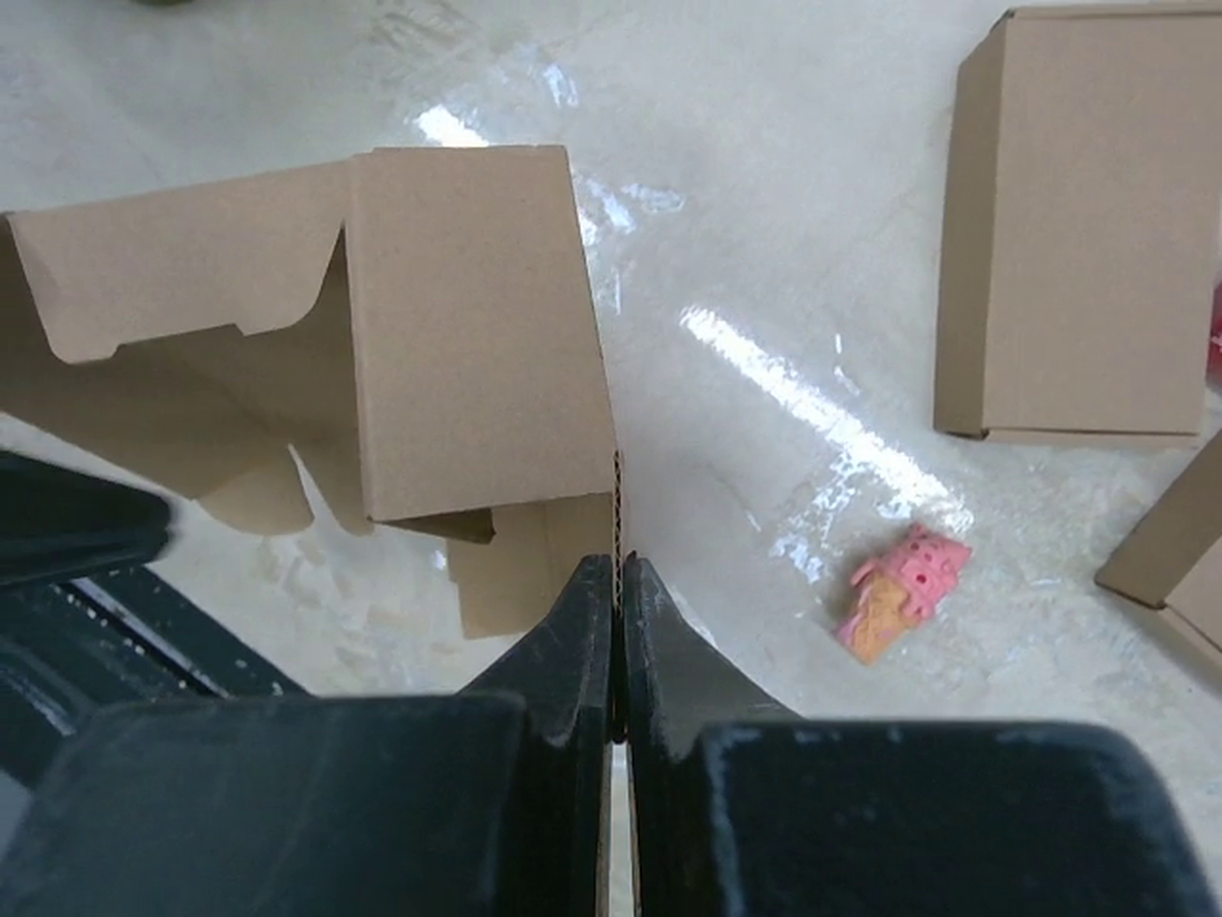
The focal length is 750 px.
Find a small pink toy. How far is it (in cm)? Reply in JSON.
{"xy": [902, 583], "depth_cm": 35.0}
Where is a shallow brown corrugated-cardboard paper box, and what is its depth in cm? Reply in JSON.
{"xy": [1083, 180], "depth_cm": 31.2}
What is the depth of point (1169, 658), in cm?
37.7
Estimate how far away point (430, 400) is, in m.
0.155
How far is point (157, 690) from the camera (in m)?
0.422
